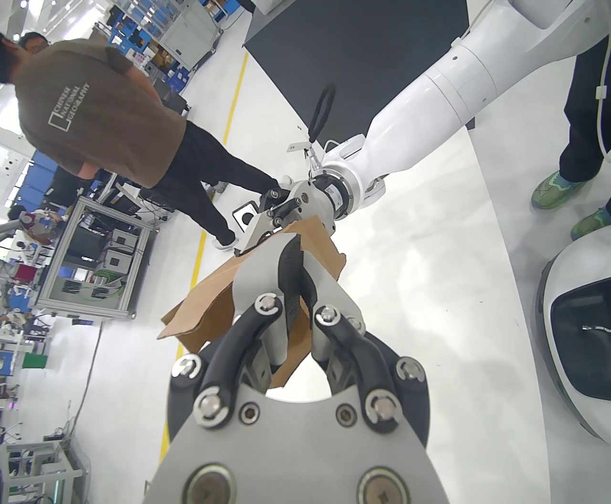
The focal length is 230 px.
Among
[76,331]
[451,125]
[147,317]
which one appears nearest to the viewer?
[451,125]

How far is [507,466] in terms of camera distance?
0.933 feet

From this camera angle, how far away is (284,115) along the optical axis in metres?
2.127

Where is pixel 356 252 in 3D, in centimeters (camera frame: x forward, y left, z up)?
(53.6, -13.9, 0.4)

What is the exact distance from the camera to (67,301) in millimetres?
2174

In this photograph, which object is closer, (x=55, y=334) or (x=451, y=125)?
(x=451, y=125)

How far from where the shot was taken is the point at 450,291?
0.404 m

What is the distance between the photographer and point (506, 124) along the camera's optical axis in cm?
102.0

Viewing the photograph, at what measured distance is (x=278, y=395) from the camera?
0.538m

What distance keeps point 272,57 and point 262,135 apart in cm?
145.5

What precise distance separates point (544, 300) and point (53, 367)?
23.498 ft

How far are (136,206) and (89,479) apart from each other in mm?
3222

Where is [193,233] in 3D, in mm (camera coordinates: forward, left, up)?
(2386, 1095, 225)

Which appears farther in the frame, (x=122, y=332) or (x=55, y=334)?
(x=55, y=334)

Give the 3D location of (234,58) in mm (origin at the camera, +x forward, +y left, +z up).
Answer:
(3611, 1042, 3235)

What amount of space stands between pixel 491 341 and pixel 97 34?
9058 millimetres

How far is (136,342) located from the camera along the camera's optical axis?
2.396 meters

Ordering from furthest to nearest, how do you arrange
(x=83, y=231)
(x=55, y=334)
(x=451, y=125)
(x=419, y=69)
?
(x=55, y=334)
(x=83, y=231)
(x=419, y=69)
(x=451, y=125)

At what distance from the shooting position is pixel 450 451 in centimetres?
33.2

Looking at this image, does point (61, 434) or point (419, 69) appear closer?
point (419, 69)

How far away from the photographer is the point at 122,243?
263.0cm

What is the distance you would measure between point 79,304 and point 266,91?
3039 mm

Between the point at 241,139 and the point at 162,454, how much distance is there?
2.970m
